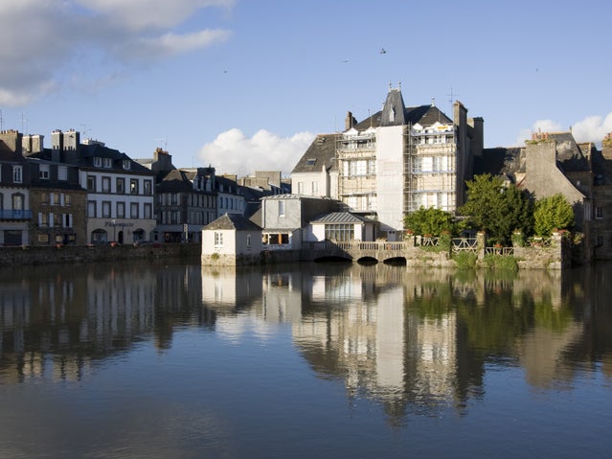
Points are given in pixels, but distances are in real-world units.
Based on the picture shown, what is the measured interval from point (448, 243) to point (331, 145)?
22.0 m

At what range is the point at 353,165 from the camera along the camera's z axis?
62.2 m

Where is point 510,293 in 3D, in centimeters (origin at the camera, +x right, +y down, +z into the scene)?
(874, 274, 2972)

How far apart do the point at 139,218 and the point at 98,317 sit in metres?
45.9

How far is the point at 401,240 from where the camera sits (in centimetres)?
5907

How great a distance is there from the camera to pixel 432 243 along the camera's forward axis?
49.2 meters

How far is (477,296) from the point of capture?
1119 inches

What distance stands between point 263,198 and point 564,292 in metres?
31.8

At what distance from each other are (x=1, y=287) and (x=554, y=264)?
32574 mm

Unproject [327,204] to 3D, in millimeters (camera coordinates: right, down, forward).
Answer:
(1841, -2178, 60678)

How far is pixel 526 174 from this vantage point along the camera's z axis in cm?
5325

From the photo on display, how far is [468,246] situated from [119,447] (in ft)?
133

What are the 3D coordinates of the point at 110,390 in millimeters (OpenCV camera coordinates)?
(-3560, 2932, 12614)

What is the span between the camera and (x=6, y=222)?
5289 centimetres

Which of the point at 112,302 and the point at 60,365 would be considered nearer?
the point at 60,365

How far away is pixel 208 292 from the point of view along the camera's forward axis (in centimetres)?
2946

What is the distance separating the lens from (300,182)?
66176 mm

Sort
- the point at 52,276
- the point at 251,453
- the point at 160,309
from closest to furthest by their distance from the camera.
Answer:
the point at 251,453 → the point at 160,309 → the point at 52,276

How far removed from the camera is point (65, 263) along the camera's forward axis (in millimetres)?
47502

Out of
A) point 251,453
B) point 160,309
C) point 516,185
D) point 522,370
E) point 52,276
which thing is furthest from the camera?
point 516,185

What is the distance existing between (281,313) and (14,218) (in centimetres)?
3743

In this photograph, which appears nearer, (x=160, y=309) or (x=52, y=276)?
(x=160, y=309)
